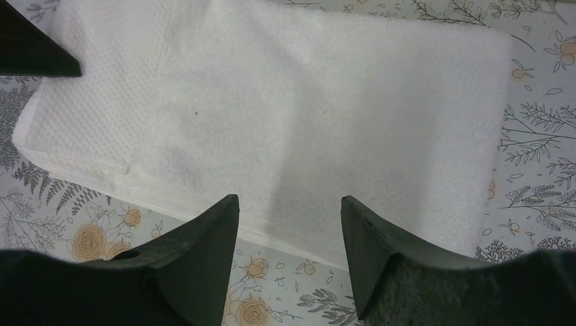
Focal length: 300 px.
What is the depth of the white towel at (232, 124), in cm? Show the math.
Actual span ≈ 37.2 cm
Edge pixels: (31, 100), (492, 157)
Span in the image = √((492 − 31)² + (157 − 100)²) = 465 px
Depth = focal length × actual span ÷ span in the image = 300 × 37.2 ÷ 465 = 24.0 cm
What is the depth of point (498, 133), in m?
0.238
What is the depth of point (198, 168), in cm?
25.7
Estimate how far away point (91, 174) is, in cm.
25.6
